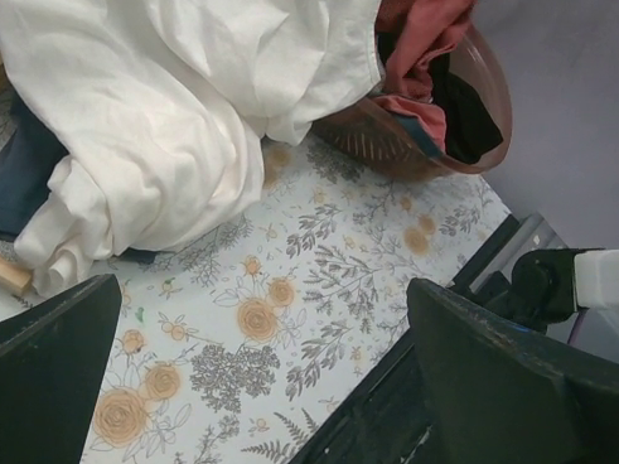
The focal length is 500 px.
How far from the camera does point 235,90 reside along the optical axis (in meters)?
0.434

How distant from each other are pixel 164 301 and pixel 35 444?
1.075ft

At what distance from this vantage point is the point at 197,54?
42.7cm

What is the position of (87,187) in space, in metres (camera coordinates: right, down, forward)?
(-0.147, -0.030, 0.316)

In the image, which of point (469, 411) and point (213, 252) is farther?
point (213, 252)

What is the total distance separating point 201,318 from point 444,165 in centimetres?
31.8

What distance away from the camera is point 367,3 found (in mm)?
459

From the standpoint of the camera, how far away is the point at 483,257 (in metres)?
0.692

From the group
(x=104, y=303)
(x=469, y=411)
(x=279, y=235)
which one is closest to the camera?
(x=469, y=411)

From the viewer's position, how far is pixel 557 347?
0.096 m

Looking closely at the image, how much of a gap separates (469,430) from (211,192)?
0.313 meters

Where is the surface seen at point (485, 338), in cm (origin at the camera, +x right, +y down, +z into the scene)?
(3.4, 2.1, 10.0)

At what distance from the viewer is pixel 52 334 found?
0.100 metres

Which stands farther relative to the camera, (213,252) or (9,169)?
(213,252)

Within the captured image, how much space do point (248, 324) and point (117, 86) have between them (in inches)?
9.18

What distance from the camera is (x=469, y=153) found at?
1.988 feet

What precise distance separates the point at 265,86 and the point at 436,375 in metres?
0.359

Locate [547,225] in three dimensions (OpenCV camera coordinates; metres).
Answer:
(0.377, -0.011, 0.818)

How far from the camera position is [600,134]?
2.351 ft

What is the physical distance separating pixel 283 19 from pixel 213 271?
243 mm

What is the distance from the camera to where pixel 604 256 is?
0.484 m

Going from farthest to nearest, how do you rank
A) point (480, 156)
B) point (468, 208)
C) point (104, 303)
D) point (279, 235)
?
1. point (468, 208)
2. point (480, 156)
3. point (279, 235)
4. point (104, 303)

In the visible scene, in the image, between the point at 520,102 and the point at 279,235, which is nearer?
the point at 279,235
